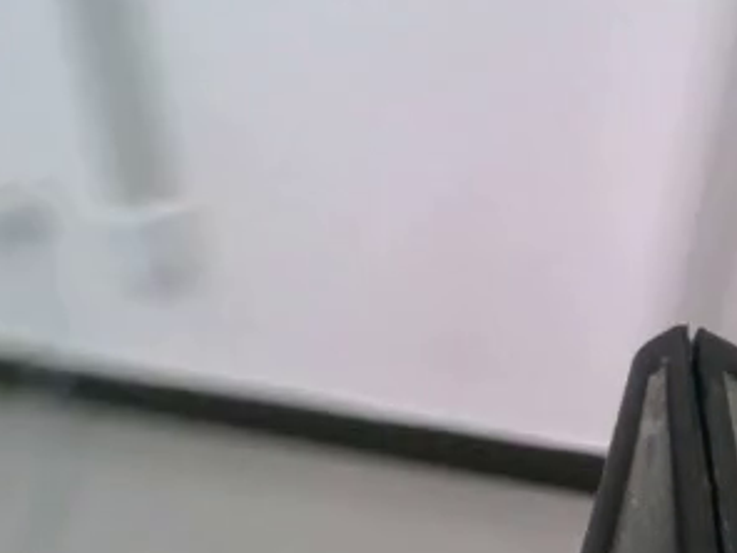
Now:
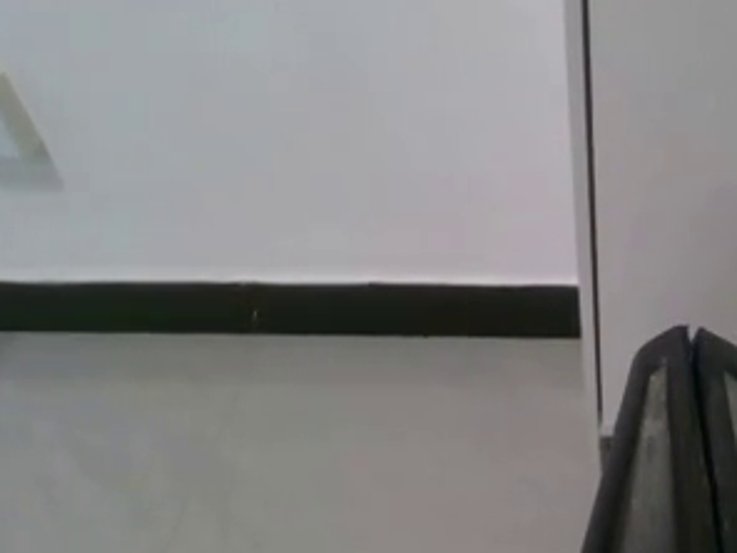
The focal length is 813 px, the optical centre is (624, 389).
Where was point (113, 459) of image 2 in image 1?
[189, 544]
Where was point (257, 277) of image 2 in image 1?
[348, 401]
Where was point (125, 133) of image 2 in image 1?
[274, 267]
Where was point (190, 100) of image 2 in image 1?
[338, 253]
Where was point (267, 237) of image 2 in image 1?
[367, 370]
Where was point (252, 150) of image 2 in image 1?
[378, 300]
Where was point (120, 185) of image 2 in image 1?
[254, 307]
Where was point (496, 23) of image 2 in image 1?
[610, 241]
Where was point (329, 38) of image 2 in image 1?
[471, 228]
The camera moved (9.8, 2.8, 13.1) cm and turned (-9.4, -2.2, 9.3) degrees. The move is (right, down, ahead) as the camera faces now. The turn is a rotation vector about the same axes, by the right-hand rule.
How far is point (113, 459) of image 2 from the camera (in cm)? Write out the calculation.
Same point in image 1: (189, 544)
Lens distortion: small
Without the rotation = (189, 544) rotated by (9.4, 2.2, -9.3) degrees = (257, 470)
Parallax in x = 257 - 113 = 144 px
Pixels from centre = 257 - 624 = -367 px
Depth = (focal length * move right - pixels from centre * move ahead) / parallax = (813 * 9.8 - (-367) * 13.1) / 144 = (7967.4 - (-4807.7)) / 144 = 12775.1 / 144 = 88.7 cm
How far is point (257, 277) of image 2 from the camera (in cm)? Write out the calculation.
Same point in image 1: (348, 401)
Lens distortion: small
Without the rotation = (348, 401) rotated by (9.4, 2.2, -9.3) degrees = (375, 310)
Parallax in x = 375 - 257 = 118 px
Pixels from centre = 375 - 624 = -249 px
Depth = (focal length * move right - pixels from centre * move ahead) / parallax = (813 * 9.8 - (-249) * 13.1) / 118 = (7967.4 - (-3261.9)) / 118 = 11229.3 / 118 = 95.2 cm
